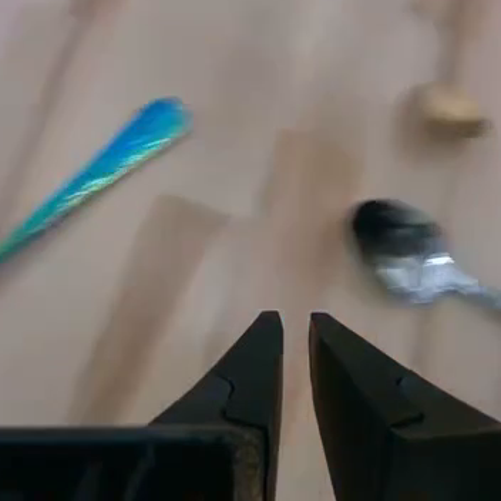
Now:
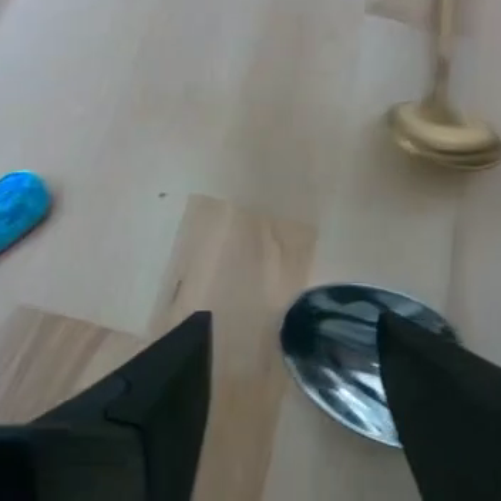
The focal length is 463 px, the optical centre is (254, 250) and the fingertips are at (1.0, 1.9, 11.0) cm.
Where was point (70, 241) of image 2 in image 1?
[199, 151]
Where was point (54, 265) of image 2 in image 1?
[189, 167]
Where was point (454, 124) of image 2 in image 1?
[461, 104]
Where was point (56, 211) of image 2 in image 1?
[188, 129]
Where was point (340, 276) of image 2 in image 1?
[381, 194]
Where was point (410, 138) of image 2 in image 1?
[431, 111]
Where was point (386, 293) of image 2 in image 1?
[411, 207]
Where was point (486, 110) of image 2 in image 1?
[480, 95]
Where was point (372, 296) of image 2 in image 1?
[404, 207]
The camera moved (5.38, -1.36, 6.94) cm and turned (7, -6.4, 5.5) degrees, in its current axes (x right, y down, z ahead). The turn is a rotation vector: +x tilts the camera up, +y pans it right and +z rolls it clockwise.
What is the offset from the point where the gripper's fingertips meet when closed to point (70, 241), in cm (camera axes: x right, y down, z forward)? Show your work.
Same point in image 1: (199, 151)
Lens distortion: small
Without the rotation = (199, 151) rotated by (-7, 6.4, -5.5) degrees = (245, 213)
Disparity in x = 245 - 70 = 175 px
Pixels from centre = 245 - 254 = -9 px
Depth = (focal length * move right - pixels from centre * move ahead) / disparity = (463 * 5.38 - (-9) * 6.94) / 175 = (2490.94 - (-62.46)) / 175 = 2553.4 / 175 = 14.6 cm
Right of the camera = (x - centre x) * depth / focal length = (70 - 254) * 14.6 / 463 = -5.8 cm
Down from the camera = (y - centre y) * depth / focal length = (241 - 250) * 14.6 / 463 = -0.3 cm
Offset = (right, down, depth) - fingertips = (-5.8, -0.3, 14.6) - (1.0, 1.9, 11.0) = (-6.8, -2.2, 3.6) cm
Between the fingers? no
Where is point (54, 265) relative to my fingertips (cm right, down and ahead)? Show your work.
Same point in image 1: (189, 167)
Lens distortion: small
Without the rotation = (189, 167) rotated by (-7, 6.4, -5.5) degrees = (237, 229)
Disparity in x = 237 - 54 = 183 px
Pixels from centre = 237 - 254 = -17 px
Depth = (focal length * move right - pixels from centre * move ahead) / disparity = (463 * 5.38 - (-17) * 6.94) / 183 = (2490.94 - (-117.98)) / 183 = 2608.92 / 183 = 14.3 cm
Right of the camera = (x - centre x) * depth / focal length = (54 - 254) * 14.3 / 463 = -6.2 cm
Down from the camera = (y - centre y) * depth / focal length = (265 - 250) * 14.3 / 463 = 0.5 cm
Offset = (right, down, depth) - fingertips = (-6.2, 0.5, 14.3) - (1.0, 1.9, 11.0) = (-7.2, -1.4, 3.3) cm
Between the fingers? no
